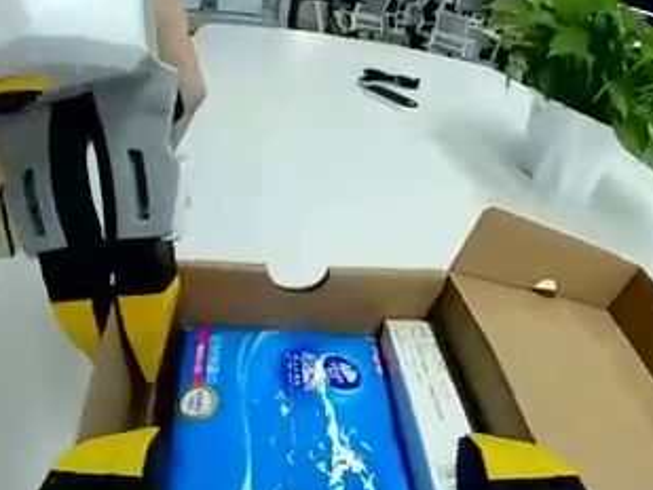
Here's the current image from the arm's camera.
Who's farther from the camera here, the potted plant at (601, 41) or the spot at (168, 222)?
the potted plant at (601, 41)

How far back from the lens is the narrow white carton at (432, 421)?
17.3 cm

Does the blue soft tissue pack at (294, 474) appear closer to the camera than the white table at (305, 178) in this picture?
yes

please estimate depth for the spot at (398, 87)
92.1 cm

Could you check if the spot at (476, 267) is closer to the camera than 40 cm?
yes

